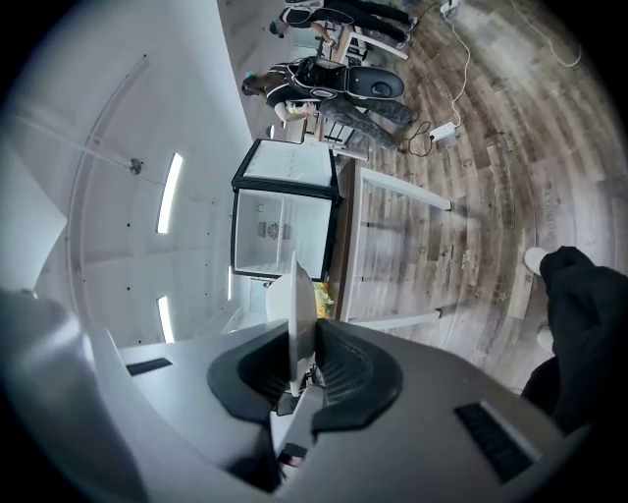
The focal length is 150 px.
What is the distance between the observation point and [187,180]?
260.8 centimetres

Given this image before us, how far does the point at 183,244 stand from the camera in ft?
9.851

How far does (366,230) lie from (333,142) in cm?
293.3

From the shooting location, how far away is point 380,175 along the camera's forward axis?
63.2cm

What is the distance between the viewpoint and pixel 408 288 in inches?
42.94

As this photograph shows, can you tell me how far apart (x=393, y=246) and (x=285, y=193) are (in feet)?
3.900

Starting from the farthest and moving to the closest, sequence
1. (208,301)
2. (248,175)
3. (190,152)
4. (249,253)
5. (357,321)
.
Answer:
(208,301)
(190,152)
(249,253)
(357,321)
(248,175)

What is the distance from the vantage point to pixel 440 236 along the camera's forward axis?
2.732 ft

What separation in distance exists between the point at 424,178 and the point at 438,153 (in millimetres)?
225

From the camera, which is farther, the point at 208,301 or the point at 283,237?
the point at 208,301

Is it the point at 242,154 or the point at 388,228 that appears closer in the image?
the point at 388,228

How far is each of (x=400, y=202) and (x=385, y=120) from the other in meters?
1.213

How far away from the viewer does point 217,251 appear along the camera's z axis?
14.425ft

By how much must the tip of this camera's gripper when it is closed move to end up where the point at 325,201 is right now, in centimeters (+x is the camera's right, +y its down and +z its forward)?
(6.0, -26.8, 55.7)

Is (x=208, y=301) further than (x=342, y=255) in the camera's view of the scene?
Yes

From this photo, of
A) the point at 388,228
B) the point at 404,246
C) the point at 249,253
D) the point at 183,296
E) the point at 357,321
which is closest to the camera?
the point at 357,321

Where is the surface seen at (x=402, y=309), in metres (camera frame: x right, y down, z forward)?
(0.770, 0.531, 1.116)

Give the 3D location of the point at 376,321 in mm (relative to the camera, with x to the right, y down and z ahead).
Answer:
(304, 356, 646)

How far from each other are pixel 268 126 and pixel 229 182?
2036 millimetres

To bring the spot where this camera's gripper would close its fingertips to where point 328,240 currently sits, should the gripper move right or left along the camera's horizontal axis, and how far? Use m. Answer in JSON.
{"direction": "right", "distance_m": 0.076}

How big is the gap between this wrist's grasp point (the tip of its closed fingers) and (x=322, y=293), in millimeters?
605

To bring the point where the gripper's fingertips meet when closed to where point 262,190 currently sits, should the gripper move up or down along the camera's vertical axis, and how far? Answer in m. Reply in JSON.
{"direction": "up", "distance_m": 0.304}

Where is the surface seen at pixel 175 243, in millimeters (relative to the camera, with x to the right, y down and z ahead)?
(-3254, -127, 2733)

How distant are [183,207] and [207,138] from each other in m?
1.705

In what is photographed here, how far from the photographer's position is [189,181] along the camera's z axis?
267.5cm

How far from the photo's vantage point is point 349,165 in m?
0.591

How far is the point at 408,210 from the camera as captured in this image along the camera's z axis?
3.806 feet
